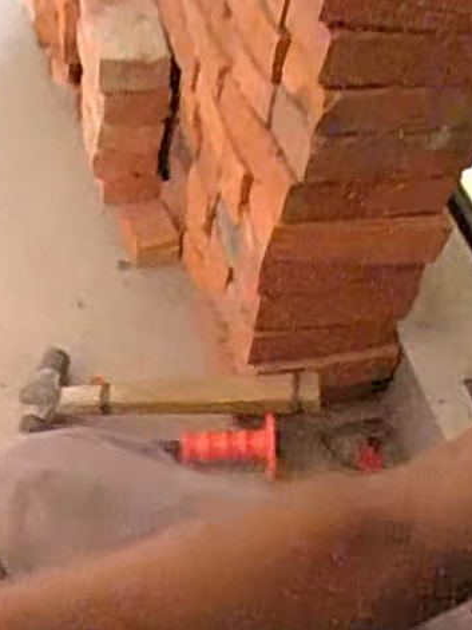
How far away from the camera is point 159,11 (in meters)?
1.023

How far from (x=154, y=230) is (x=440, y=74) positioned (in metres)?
0.434

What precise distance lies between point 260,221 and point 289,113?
0.103 metres

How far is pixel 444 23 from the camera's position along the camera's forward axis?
68.8 centimetres

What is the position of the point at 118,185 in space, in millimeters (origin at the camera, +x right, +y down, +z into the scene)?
(-145, -157, 1139)

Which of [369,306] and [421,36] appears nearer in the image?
[421,36]

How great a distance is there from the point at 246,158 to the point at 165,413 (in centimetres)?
25.5

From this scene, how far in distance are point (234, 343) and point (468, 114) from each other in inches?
11.99

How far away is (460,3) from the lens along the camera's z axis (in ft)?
2.232

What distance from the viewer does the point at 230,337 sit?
3.085 ft

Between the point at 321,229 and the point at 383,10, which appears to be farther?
the point at 321,229

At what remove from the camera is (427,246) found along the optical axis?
862 millimetres

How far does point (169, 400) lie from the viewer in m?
0.894

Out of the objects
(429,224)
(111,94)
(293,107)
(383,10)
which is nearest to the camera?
(383,10)

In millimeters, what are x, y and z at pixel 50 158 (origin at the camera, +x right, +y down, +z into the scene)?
(-266, -221, 1322)

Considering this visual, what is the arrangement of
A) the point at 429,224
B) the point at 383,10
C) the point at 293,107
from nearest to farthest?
the point at 383,10 → the point at 293,107 → the point at 429,224

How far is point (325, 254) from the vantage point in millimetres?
825

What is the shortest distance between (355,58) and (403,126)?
9.8 cm

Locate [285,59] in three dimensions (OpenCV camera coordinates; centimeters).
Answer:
(3.6, -19.2, 72.8)

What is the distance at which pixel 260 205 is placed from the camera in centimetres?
81.3

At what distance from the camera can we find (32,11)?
1.311 meters

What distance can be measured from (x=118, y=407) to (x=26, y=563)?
407 mm

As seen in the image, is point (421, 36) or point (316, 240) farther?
point (316, 240)
